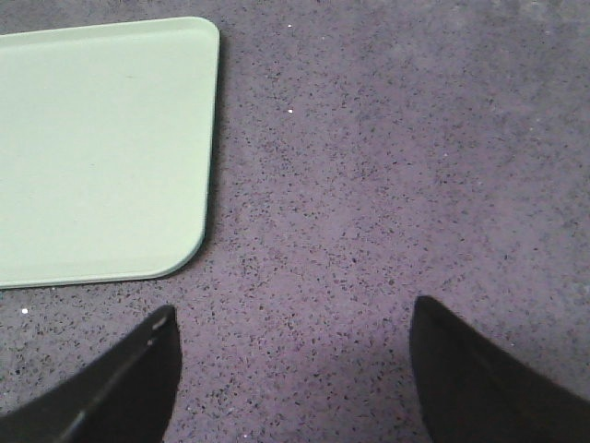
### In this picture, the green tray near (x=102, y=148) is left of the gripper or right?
For the green tray, it's left.

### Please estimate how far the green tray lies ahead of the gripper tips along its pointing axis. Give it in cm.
Roughly 26.2 centimetres.

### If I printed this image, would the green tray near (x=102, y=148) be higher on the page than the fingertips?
Yes.

